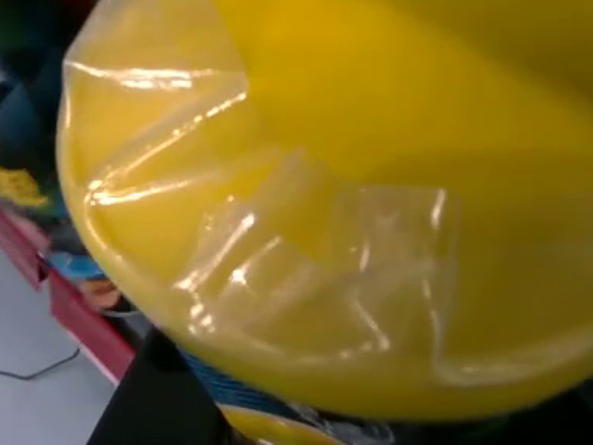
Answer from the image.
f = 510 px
<question>Let me know the depth of the spot at pixel column 13, row 318. A rough figure will do. Reply in plain English.</question>
<answer>1290 mm from the camera.</answer>
<question>I need to know which is nearer the camera, the spot at pixel column 112, row 346 or the spot at pixel column 50, row 400. Reply in plain English.</question>
<answer>The spot at pixel column 112, row 346, I think.</answer>
<question>What is the Euclidean distance between the spot at pixel column 13, row 318 and the spot at pixel column 112, row 346? A rough figure will do. Reply in plain English.</question>
<answer>Straight line: 1191 mm.</answer>
